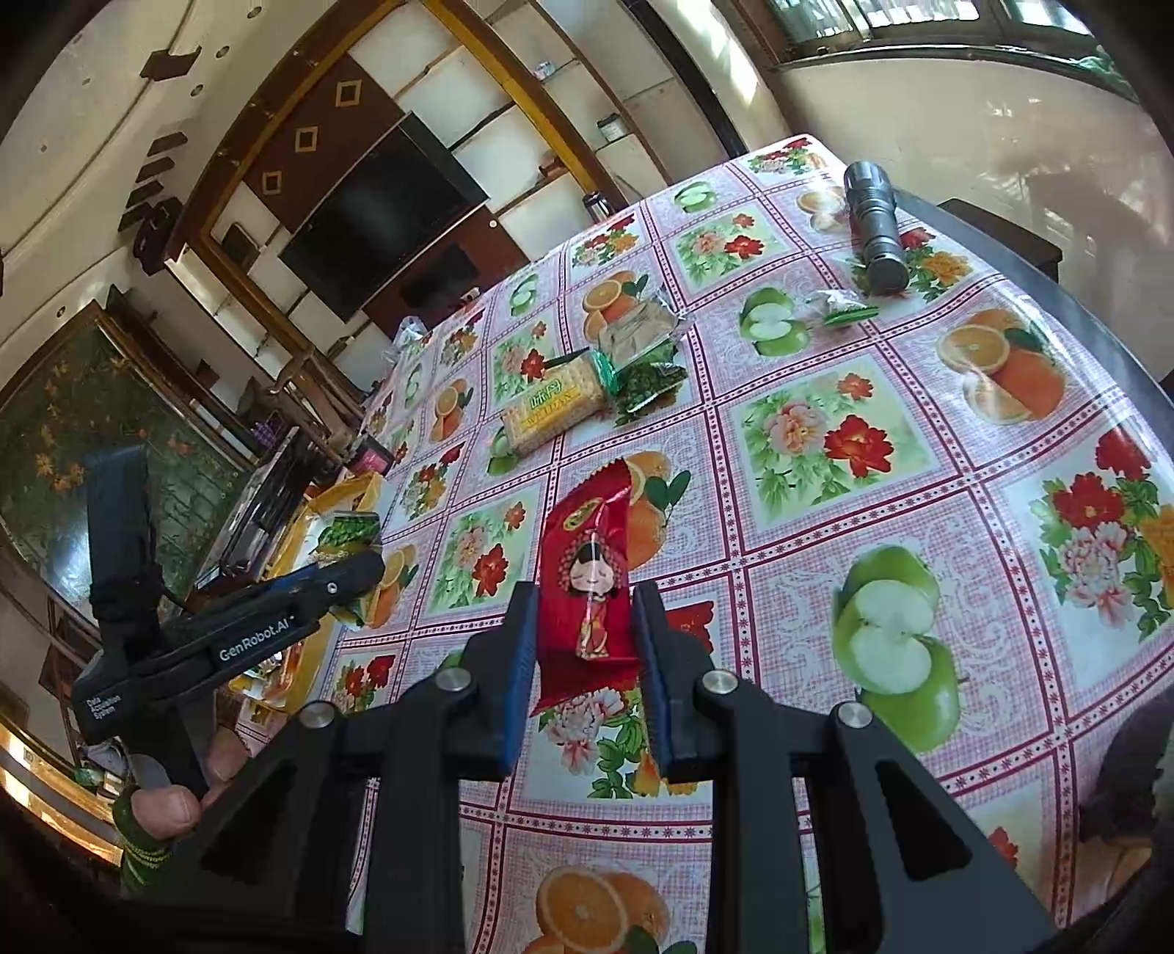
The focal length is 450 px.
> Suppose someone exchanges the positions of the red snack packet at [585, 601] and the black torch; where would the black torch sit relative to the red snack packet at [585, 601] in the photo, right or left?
left
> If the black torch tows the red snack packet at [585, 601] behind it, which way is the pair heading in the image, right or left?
right
